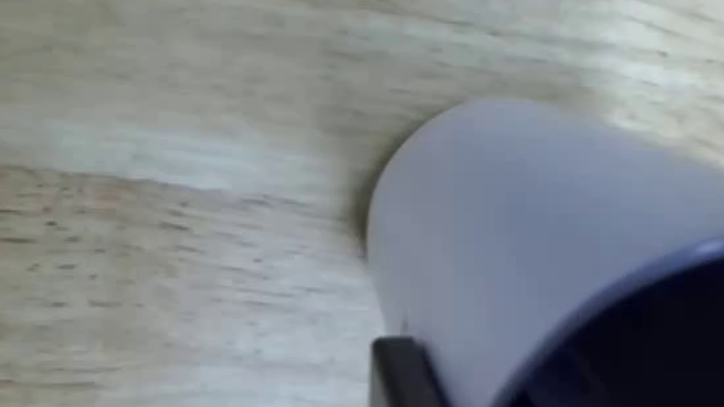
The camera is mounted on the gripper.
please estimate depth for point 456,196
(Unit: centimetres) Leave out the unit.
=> 20.0
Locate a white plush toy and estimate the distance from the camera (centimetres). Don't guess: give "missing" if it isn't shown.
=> missing
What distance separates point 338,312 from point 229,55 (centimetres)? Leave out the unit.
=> 7.7
